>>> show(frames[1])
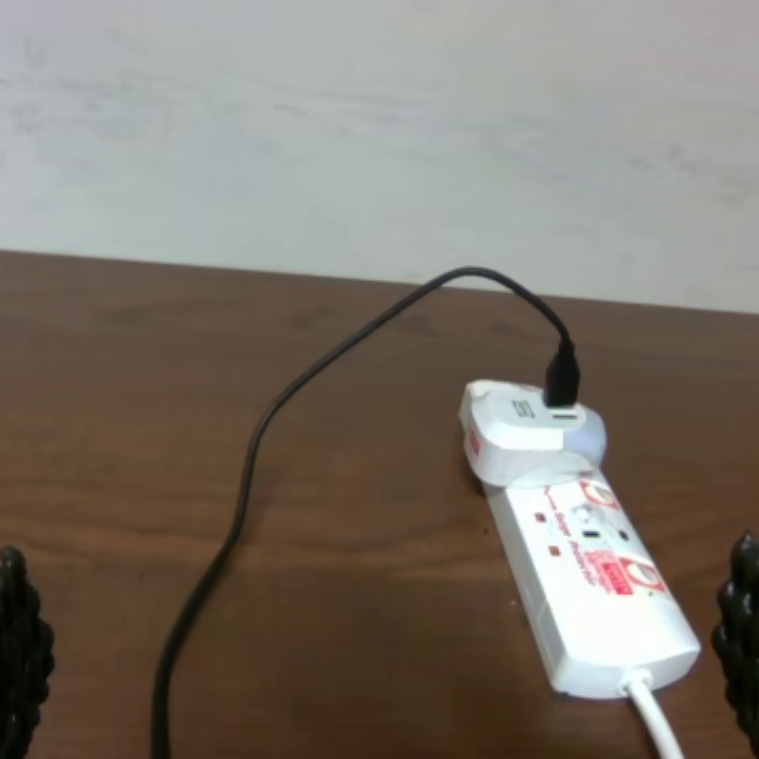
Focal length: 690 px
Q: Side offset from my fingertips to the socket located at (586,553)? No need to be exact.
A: Best guess: 4 in right.
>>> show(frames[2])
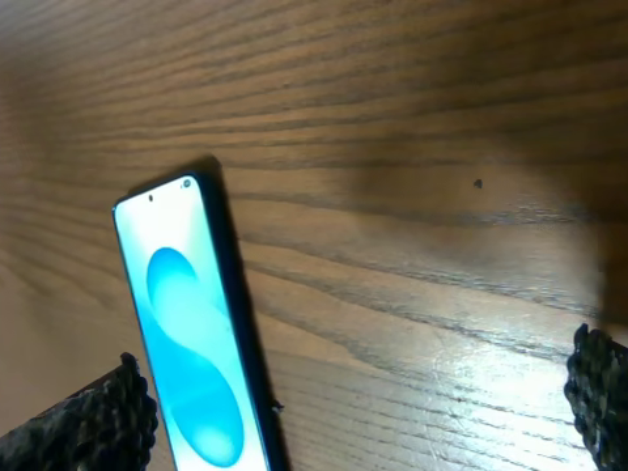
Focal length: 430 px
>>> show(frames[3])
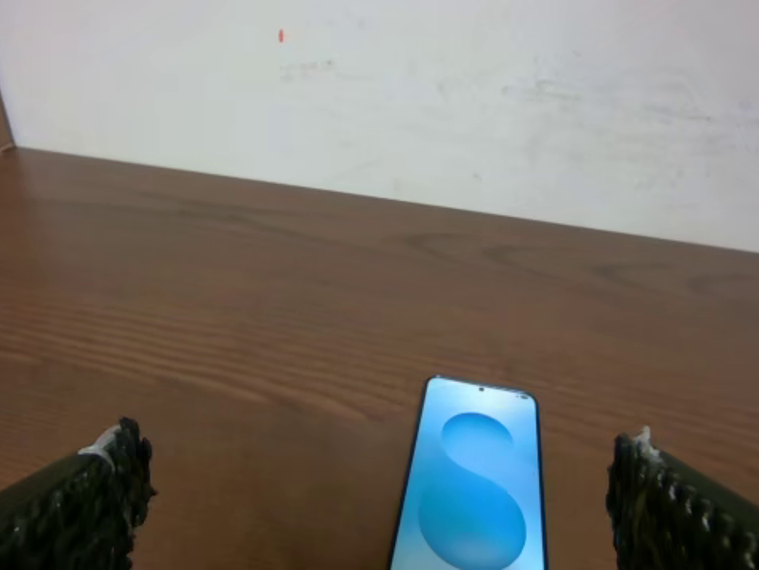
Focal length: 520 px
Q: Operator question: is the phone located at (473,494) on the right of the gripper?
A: yes
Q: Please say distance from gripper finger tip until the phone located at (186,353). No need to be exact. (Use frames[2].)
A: The fingertips are 5 in from the phone located at (186,353).
